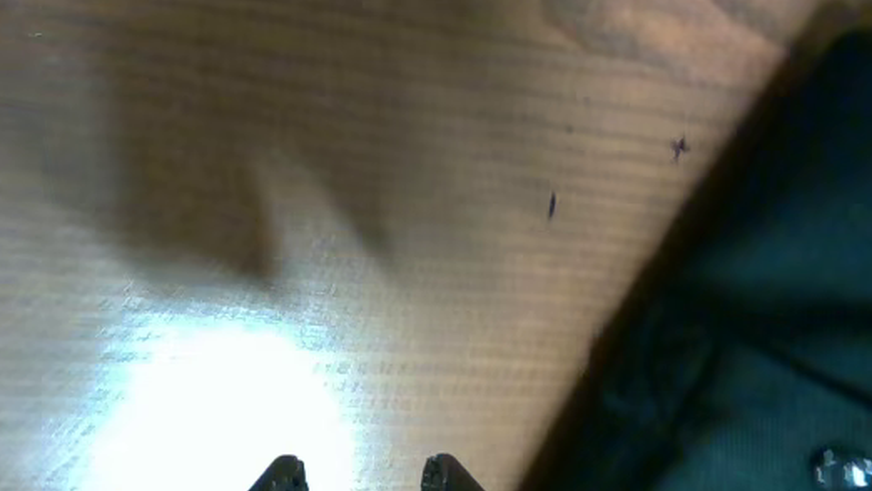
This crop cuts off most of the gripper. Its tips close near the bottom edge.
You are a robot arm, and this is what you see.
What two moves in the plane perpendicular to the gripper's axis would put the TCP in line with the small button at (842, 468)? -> right: 0.129 m, down: 0.034 m
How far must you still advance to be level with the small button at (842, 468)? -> ~0.038 m
